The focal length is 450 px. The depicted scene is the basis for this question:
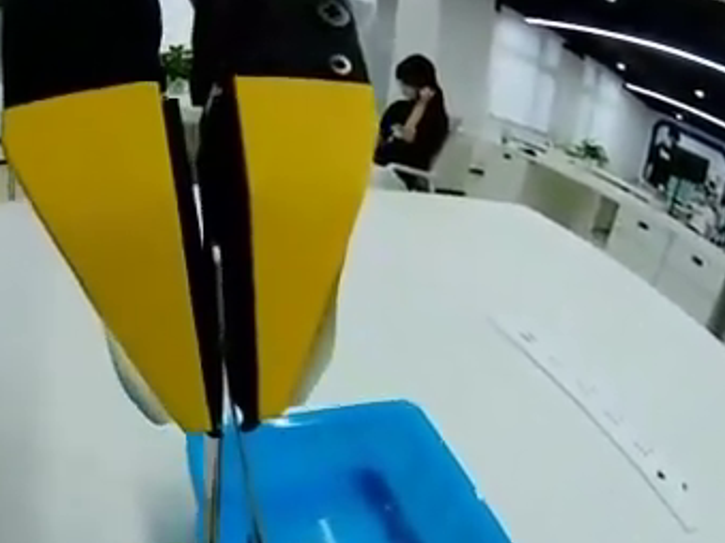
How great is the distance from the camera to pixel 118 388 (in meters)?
0.254

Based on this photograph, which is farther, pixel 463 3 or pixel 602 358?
pixel 463 3

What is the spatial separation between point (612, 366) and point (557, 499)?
0.247m

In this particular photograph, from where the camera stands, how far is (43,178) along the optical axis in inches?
1.70

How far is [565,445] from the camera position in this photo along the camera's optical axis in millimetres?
311

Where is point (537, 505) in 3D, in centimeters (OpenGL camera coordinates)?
(12.2, -14.0, -24.9)

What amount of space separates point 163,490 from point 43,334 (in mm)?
180

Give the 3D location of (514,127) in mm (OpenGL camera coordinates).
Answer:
(1846, 1708, -4954)

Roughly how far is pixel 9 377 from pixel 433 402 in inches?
11.97

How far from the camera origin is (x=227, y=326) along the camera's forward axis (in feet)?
0.202

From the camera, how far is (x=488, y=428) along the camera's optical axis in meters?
0.308

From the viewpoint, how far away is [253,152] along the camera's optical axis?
5.6 cm

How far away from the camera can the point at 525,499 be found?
252 millimetres

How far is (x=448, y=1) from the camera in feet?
12.355

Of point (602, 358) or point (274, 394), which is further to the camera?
point (602, 358)

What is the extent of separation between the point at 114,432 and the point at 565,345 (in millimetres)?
442

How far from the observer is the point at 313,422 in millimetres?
207

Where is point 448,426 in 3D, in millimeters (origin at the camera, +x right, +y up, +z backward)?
(63, -104, -301)

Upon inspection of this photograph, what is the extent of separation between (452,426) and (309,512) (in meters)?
0.131

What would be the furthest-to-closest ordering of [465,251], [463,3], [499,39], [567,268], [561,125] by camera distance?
[561,125]
[499,39]
[463,3]
[567,268]
[465,251]

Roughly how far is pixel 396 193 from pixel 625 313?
0.474 metres

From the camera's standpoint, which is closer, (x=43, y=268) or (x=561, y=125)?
(x=43, y=268)

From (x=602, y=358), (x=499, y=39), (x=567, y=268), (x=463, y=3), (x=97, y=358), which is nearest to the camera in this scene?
(x=97, y=358)
